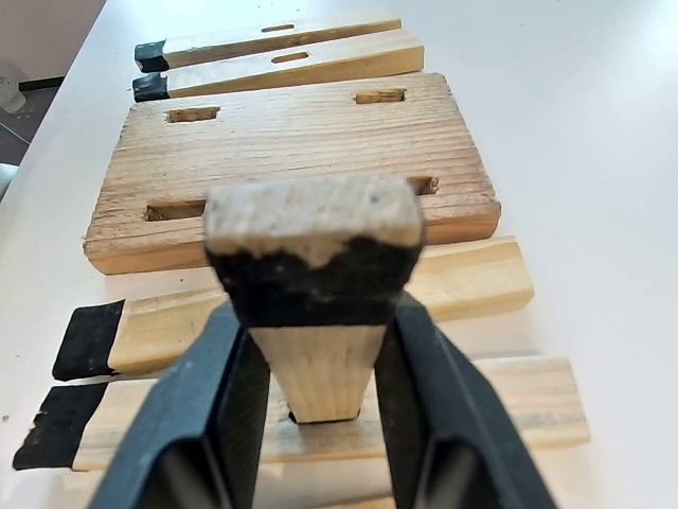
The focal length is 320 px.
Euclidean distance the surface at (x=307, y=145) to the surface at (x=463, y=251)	0.107 m.
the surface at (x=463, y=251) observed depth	0.151 m.
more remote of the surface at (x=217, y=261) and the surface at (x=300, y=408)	The surface at (x=300, y=408).
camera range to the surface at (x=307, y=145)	0.189 m.
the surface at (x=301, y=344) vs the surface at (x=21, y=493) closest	The surface at (x=301, y=344).
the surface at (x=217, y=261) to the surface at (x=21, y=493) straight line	0.155 m.
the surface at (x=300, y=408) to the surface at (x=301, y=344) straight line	0.038 m.
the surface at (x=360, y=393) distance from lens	0.090 m.
